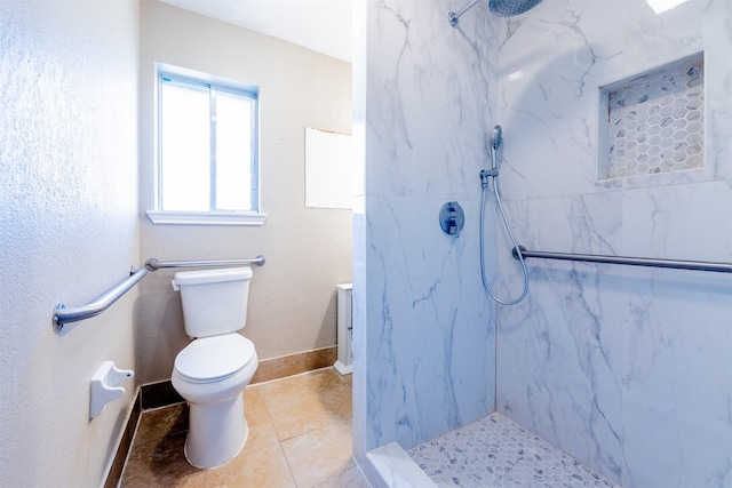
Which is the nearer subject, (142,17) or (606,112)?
(606,112)

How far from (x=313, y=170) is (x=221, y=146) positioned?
65 centimetres

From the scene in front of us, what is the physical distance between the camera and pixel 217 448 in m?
1.30

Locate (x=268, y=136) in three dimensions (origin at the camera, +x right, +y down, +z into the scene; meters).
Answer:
(-0.68, -0.74, 1.98)

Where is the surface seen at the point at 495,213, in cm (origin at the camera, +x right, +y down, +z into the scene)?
(70, -17, 155)

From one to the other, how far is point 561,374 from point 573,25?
1.53 metres

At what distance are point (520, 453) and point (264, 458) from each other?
46.1 inches

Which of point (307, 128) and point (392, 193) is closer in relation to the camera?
point (392, 193)

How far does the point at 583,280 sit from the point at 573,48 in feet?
3.29

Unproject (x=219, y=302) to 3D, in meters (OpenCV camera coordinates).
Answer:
(-0.86, 0.34, 1.68)

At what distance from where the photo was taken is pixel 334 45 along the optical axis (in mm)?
2061

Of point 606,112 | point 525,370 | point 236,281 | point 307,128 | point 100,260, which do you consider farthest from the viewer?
point 307,128

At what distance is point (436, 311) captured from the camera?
4.49 feet

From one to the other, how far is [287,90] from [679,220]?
2194mm

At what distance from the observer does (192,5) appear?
1.71 meters

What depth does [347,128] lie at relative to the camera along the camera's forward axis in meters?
2.26

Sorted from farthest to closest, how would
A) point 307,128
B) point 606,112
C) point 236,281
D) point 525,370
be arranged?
point 307,128 > point 236,281 > point 525,370 > point 606,112

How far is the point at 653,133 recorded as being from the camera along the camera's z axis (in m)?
1.09

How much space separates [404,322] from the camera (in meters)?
1.28

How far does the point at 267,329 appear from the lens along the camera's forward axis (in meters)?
2.01

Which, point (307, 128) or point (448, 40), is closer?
point (448, 40)

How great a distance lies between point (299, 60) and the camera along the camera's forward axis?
81.6 inches

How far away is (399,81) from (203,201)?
150 cm
